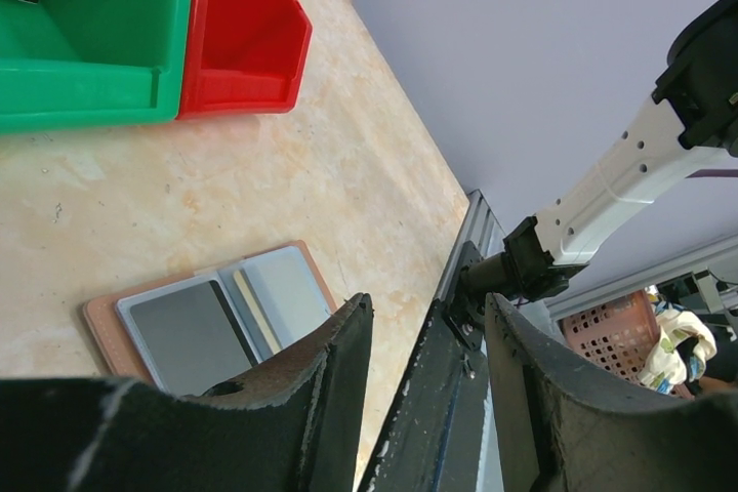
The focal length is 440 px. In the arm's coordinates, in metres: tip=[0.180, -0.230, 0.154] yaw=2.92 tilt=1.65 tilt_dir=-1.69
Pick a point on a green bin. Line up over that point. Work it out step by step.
Green bin: pixel (92, 91)
Where the gripper would land: (184, 425)
Gap right in the picture ≈ -0.119 m
Gap up in the picture ≈ 0.098 m
Picture right, in the arm's axes = (cos(yaw), sin(yaw)) = (cos(2.92), sin(2.92)) = (-0.976, 0.220)
Picture up, in the arm's axes = (-sin(yaw), cos(yaw)) = (-0.220, -0.976)
Move = gap right × picture right + gap up × picture up = -0.119 × (-0.976, 0.220) + 0.098 × (-0.220, -0.976) = (0.095, -0.122) m
Target = tip + move = (0.180, -0.230) + (0.095, -0.122) = (0.275, -0.352) m
Length of the move = √(0.095² + (-0.122)²) = 0.155 m
Already lined up (within 0.02 m)? 0.155 ≥ 0.02, so no
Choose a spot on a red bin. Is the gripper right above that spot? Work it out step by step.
Red bin: pixel (249, 35)
Where the gripper would land: (184, 425)
Gap right in the picture ≈ -0.090 m, ignoring height (the point only appears right of the landing spot because of the viewpoint)
Gap up in the picture ≈ 0.250 m
Picture right, in the arm's axes = (cos(yaw), sin(yaw)) = (cos(2.92), sin(2.92)) = (-0.976, 0.220)
Picture up, in the arm's axes = (-sin(yaw), cos(yaw)) = (-0.220, -0.976)
Move = gap right × picture right + gap up × picture up = -0.090 × (-0.976, 0.220) + 0.250 × (-0.220, -0.976) = (0.033, -0.264) m
Target = tip + move = (0.180, -0.230) + (0.033, -0.264) = (0.213, -0.494) m
Length of the move = √(0.033² + (-0.264)²) = 0.266 m
Lined up (within 0.02 m)? 0.266 ≥ 0.02, so no
